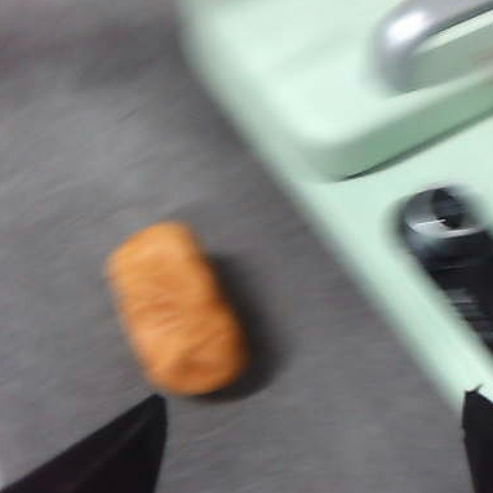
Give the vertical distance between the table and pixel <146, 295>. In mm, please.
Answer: 40 millimetres
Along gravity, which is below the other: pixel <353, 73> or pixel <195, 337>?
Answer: pixel <195, 337>
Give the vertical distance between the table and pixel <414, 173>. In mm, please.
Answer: 56 millimetres
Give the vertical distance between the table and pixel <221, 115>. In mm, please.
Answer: 0 millimetres
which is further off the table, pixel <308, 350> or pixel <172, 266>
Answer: pixel <172, 266>
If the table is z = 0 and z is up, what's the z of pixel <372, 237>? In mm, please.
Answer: 55 millimetres
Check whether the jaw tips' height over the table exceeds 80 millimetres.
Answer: yes
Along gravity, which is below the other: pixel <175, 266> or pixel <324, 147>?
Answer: pixel <175, 266>
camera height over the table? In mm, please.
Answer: 300 millimetres
